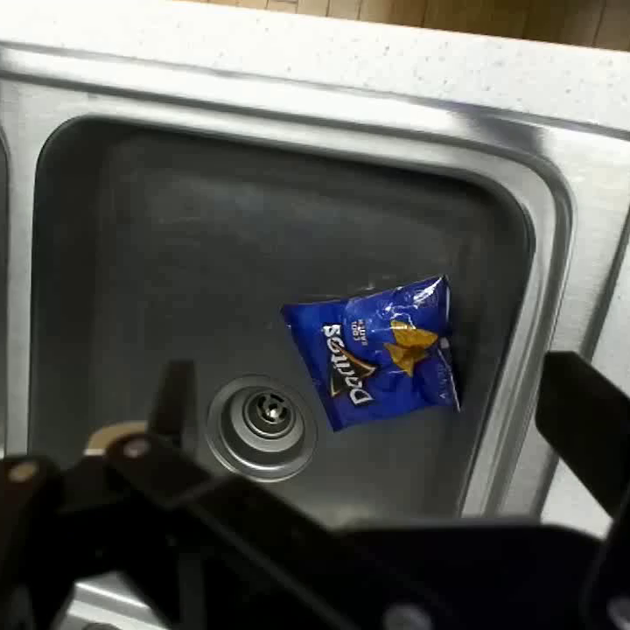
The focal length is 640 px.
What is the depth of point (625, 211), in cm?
38.5
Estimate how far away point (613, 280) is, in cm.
39.8
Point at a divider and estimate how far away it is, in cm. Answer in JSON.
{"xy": [18, 289], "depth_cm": 51.2}
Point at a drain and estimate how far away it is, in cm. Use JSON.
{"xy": [262, 427], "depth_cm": 66.9}
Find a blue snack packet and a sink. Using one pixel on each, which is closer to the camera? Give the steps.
Blue snack packet: at (374, 353), depth ~ 54.2 cm
Sink: at (605, 165), depth ~ 38.0 cm
Depths: 38.0 < 54.2
Closer to the camera: sink
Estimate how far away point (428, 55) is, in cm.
39.1
